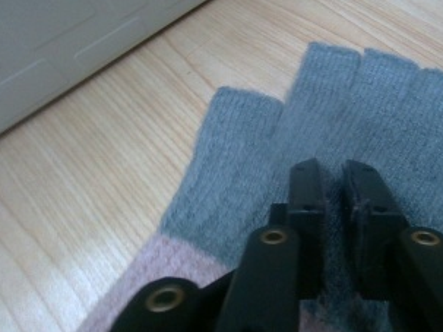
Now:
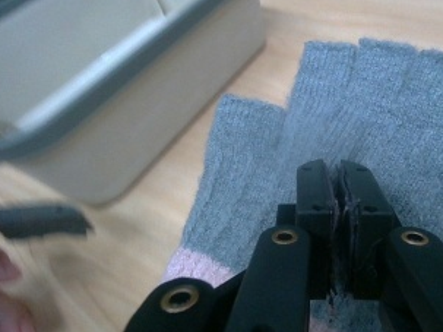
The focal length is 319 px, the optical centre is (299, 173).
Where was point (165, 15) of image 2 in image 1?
out of view
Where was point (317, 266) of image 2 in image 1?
on the gripper
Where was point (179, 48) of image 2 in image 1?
out of view
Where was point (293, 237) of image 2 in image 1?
on the gripper
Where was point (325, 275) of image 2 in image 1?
on the gripper
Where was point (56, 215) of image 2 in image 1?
out of view
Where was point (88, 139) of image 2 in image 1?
out of view
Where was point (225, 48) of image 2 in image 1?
out of view
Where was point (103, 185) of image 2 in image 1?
out of view
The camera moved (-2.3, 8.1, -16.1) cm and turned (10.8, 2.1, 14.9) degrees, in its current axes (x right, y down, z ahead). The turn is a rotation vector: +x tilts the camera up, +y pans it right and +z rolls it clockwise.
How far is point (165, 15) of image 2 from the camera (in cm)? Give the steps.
Match in image 1: out of view, so can't triangulate
Depth ≈ 40.2 cm
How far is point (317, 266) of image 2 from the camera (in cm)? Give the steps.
Match in image 1: it moves with the camera, so can't triangulate
Depth ≈ 7.8 cm
